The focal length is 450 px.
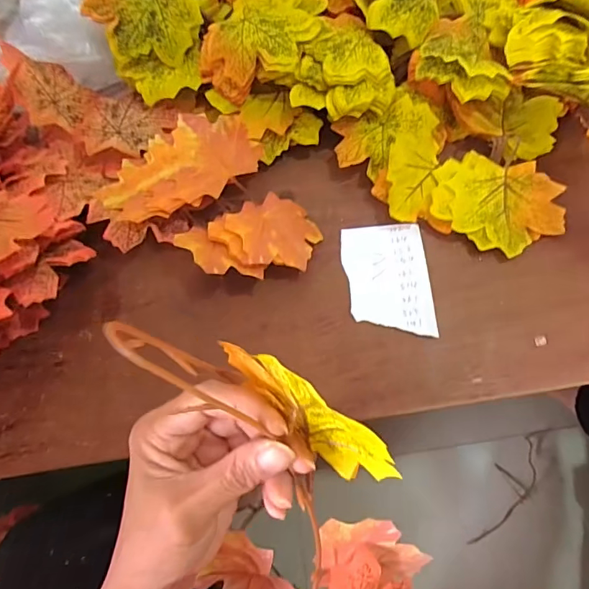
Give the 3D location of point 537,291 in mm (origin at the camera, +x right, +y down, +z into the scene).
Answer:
(191, -2, 347)

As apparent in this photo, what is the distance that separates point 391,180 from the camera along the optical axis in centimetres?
36.9

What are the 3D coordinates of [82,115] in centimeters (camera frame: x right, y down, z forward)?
(-19.9, -16.8, 43.1)

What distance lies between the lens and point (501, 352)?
0.334m

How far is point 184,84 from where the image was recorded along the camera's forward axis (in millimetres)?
406

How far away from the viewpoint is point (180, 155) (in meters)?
0.379

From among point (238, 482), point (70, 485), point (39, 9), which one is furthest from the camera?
point (39, 9)

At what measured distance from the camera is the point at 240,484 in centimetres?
20.7

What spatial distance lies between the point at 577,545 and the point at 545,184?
602 mm

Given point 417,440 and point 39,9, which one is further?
point 417,440

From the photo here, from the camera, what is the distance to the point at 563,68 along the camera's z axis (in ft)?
1.120

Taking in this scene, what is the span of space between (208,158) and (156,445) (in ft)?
0.783

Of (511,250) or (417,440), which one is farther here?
(417,440)

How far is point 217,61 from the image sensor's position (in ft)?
1.287

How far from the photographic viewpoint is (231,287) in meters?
0.373

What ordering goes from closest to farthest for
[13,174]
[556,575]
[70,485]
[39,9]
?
[70,485] → [13,174] → [39,9] → [556,575]

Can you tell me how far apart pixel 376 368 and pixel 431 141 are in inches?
8.15

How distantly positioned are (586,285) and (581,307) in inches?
0.79

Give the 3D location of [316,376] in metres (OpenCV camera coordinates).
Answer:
(0.017, 0.062, 0.342)

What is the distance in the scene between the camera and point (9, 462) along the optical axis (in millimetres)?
342

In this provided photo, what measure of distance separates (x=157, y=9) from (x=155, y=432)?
371 mm

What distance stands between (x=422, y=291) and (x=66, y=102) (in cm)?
36.4

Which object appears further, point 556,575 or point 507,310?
point 556,575
